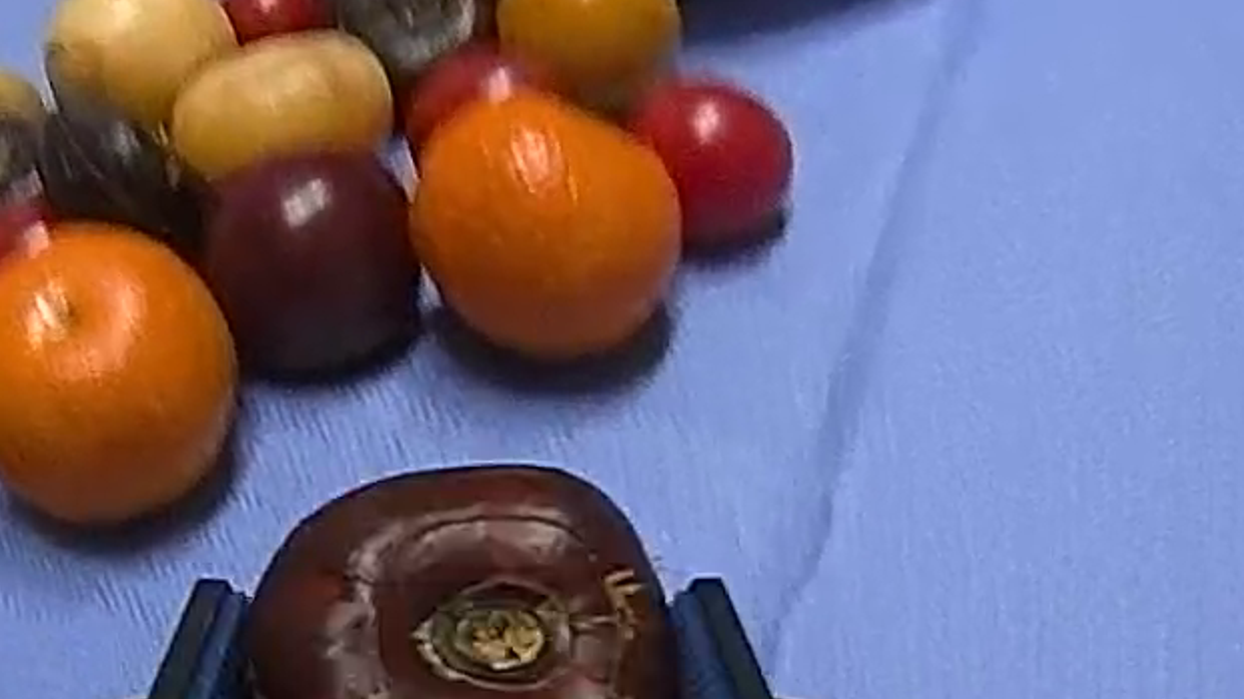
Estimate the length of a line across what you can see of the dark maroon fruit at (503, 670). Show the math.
True span ≈ 3.9 cm
Opposite edges: (253, 691), (674, 657)
Apparent span = √((674 - 253)² + (691 - 657)²) = 422 px
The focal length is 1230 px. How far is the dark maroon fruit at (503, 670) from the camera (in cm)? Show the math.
Distance from the camera = focal length × true span / apparent span = 1230 × 3.9 / 422 = 11.4 cm
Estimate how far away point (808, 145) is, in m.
0.247
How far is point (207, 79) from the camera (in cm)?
24.4
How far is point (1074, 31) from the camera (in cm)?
26.2
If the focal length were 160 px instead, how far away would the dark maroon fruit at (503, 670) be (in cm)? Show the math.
Distance from the camera = focal length × true span / apparent span = 160 × 3.9 / 422 = 1.5 cm
